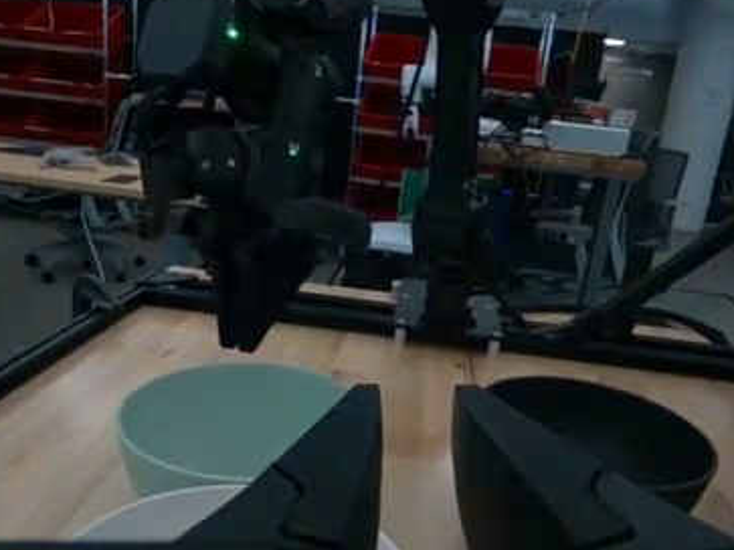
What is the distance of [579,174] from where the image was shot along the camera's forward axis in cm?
220.5

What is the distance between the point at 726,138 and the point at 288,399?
214.96 inches

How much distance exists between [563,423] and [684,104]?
5.173 meters

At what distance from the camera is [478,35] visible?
0.658m

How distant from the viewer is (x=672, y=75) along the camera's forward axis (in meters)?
4.952

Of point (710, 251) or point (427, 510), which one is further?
point (710, 251)

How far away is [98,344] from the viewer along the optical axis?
656 mm

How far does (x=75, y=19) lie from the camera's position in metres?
4.652

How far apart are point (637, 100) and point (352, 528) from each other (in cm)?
554.0

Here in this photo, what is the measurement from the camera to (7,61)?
468.1 cm

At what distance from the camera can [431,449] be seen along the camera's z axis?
20.37 inches

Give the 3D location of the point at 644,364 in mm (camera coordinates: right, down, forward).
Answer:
(326, 106, 762)

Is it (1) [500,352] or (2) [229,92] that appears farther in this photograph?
(1) [500,352]

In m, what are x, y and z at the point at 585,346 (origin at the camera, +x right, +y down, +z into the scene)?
(0.256, 0.085, 0.763)

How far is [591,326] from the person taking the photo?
0.776 meters

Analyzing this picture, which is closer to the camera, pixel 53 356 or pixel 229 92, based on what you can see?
pixel 229 92

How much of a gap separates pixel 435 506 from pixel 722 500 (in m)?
0.231

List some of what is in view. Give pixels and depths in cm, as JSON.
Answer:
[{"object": "mint bowl", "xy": [225, 423], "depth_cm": 44.6}]
